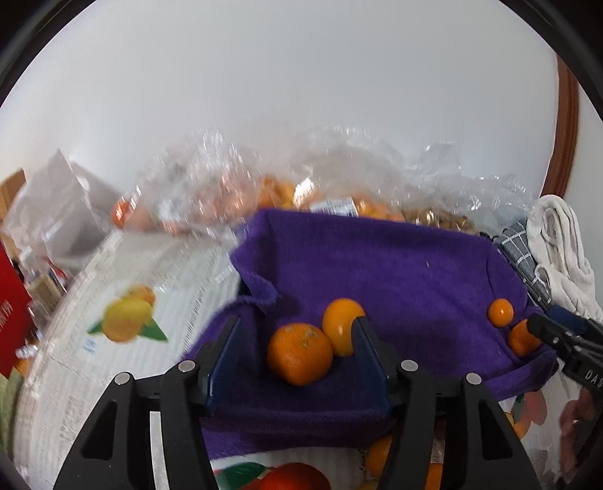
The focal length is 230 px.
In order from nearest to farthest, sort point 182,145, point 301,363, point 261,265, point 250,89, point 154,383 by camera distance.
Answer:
point 154,383 < point 301,363 < point 261,265 < point 182,145 < point 250,89

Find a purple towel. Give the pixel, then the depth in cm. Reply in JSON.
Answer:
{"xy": [377, 264], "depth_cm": 24.1}

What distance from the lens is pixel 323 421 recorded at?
0.309 ft

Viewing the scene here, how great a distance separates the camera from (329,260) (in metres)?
0.238

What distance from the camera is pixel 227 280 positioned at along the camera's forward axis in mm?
209

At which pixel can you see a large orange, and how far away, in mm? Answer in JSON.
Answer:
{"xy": [300, 352], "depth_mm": 127}

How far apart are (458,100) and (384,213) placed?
27.9cm

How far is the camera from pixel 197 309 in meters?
0.181

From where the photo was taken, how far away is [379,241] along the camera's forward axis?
0.256 metres

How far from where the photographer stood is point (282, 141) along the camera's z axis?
31.3cm

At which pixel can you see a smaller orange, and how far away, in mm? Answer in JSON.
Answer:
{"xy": [341, 331], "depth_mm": 145}

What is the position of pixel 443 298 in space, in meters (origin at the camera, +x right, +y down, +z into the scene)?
(0.153, 0.039, 0.207)

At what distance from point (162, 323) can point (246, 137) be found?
0.950 ft

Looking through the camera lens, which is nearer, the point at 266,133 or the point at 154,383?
the point at 154,383

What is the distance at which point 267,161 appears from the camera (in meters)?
0.283

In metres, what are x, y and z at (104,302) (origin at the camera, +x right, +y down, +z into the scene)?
(-0.190, 0.040, 0.166)

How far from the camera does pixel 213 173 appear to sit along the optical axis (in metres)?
0.249

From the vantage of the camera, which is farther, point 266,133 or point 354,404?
point 266,133

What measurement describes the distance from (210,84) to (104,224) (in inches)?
12.22

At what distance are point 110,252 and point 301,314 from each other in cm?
24.8
